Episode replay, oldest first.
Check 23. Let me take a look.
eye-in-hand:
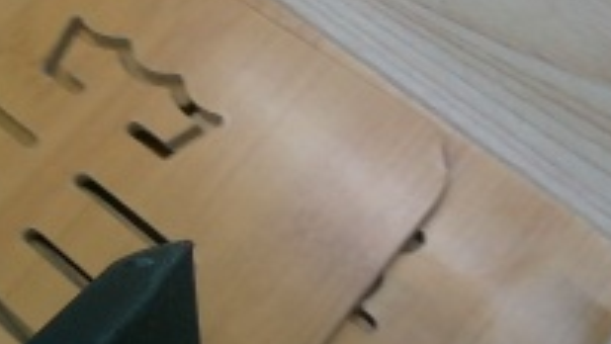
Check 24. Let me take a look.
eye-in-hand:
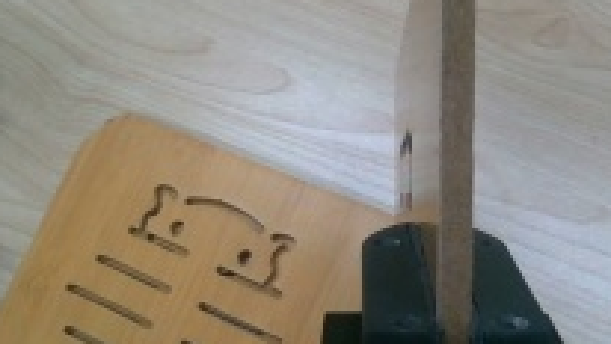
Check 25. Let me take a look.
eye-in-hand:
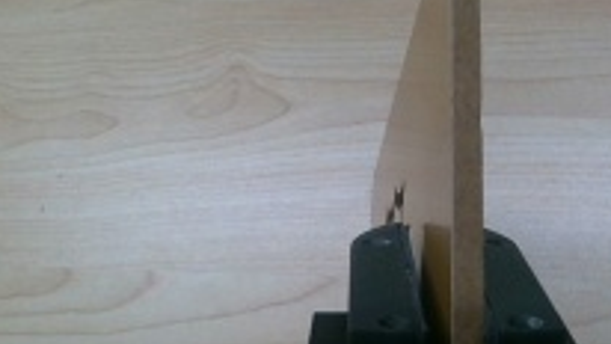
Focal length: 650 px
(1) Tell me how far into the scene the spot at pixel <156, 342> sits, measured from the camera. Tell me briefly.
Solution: 22.5 cm from the camera.
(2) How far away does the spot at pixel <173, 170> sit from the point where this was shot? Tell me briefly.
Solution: Close to 24.0 cm.
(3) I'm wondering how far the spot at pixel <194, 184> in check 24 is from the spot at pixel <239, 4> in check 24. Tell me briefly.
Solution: I get 8.5 cm.
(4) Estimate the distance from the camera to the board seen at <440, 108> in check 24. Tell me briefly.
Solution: 8.0 cm, roughly.
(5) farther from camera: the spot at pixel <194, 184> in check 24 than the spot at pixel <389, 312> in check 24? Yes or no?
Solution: yes
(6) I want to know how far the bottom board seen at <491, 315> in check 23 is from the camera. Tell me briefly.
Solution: I'd say 11.8 cm.
